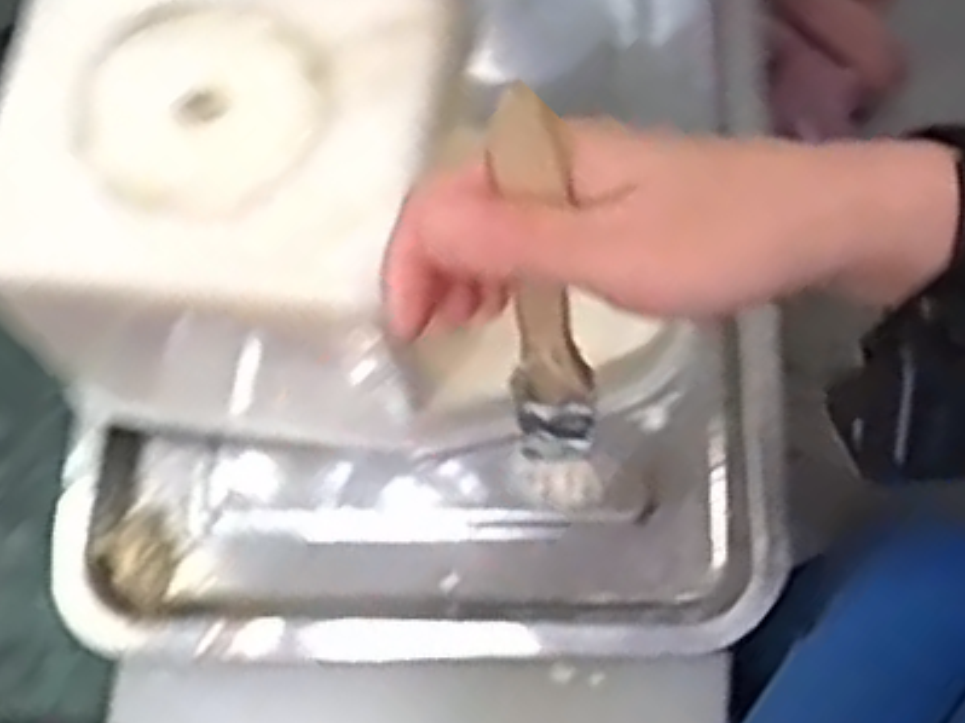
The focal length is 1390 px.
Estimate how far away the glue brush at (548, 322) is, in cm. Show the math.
Opposite edges: (516, 84), (568, 509)
Real size across the view ≈ 11.3 cm
Size in the image = √((568 − 516)² + (509 − 84)²) = 428 px
Depth = focal length × real size / size in the image = 1390 × 11.3 / 428 = 36.7 cm
